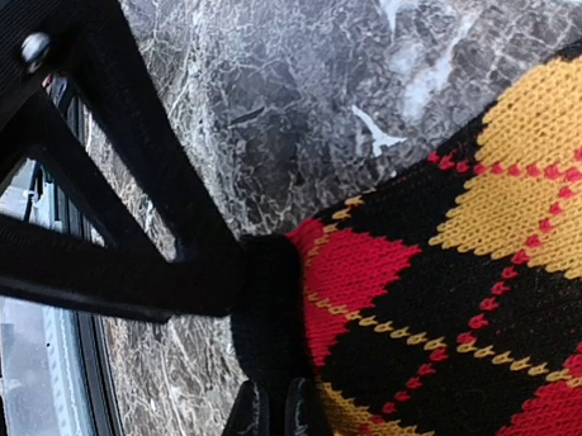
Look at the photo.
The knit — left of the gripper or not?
No.
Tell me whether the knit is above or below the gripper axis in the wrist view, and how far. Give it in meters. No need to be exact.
Up by 0.04 m.
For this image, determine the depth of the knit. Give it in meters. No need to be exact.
Approx. 0.06 m.
